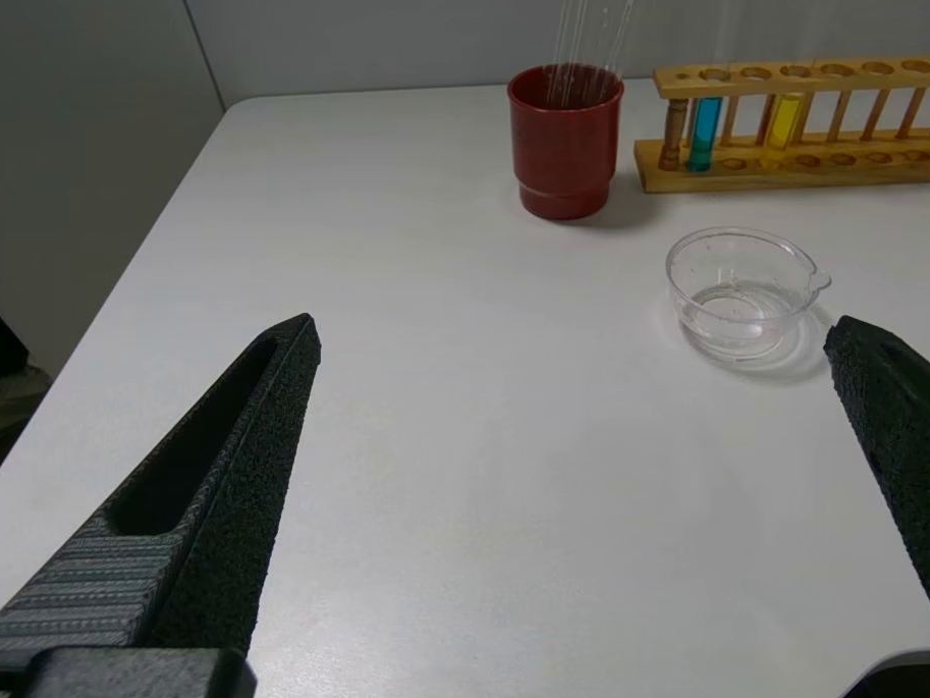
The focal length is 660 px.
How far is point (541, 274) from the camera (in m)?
0.446
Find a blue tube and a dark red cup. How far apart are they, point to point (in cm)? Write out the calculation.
Blue tube: pixel (710, 105), depth ~ 48.1 cm
Dark red cup: pixel (564, 136), depth ~ 44.4 cm
Gap across the image ~ 11.5 cm
Depth gap = 48.1 - 44.4 = 3.7 cm
Distance = sqrt(gap across the image**2 + depth gap**2) = sqrt(11.5**2 + 3.7**2) = 12.1 cm
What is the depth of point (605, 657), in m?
0.273
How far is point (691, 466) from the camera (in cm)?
33.7
